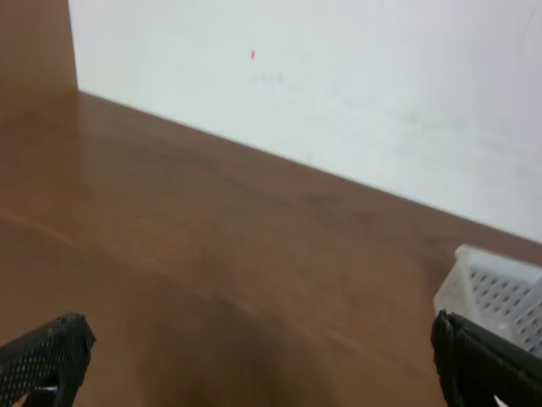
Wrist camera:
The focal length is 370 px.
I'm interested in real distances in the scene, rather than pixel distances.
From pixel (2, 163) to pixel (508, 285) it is 28 in.
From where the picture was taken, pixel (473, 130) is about 23 in away.
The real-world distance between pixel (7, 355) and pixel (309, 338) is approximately 15 in.
